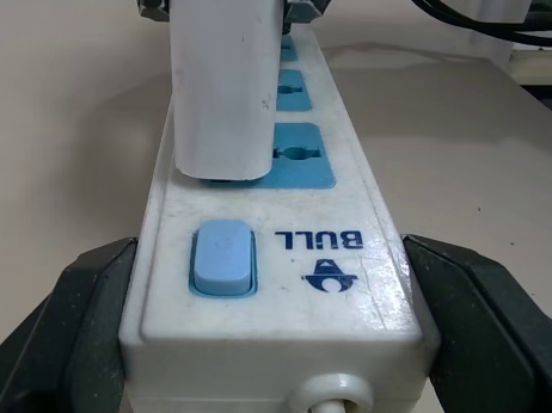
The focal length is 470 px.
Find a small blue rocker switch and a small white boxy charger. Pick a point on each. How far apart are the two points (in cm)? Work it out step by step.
Small blue rocker switch: pixel (224, 258), depth ≈ 9.0 cm
Small white boxy charger: pixel (224, 63), depth ≈ 8.9 cm
Gap across the image ≈ 3.7 cm
Depth gap = 9.0 − 8.9 = 0.1 cm
Distance = √(gap across the image² + depth gap²) = √(3.7² + 0.1²) = 3.7 cm
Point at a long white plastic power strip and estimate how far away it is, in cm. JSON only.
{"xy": [278, 277], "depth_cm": 9.1}
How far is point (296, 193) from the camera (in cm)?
11.1
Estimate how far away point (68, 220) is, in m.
0.150
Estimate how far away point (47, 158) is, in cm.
17.8
